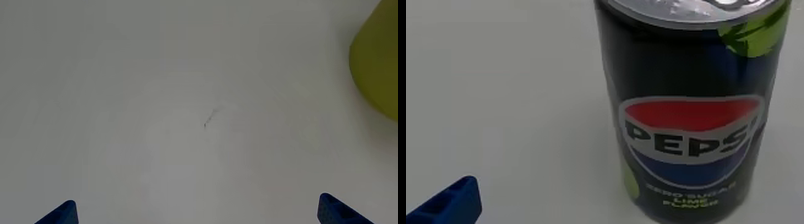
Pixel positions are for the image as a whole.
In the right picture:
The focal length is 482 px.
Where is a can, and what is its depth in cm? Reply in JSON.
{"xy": [694, 61], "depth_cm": 11.5}
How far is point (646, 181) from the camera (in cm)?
16.1
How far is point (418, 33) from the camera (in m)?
0.252
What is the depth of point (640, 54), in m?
0.118
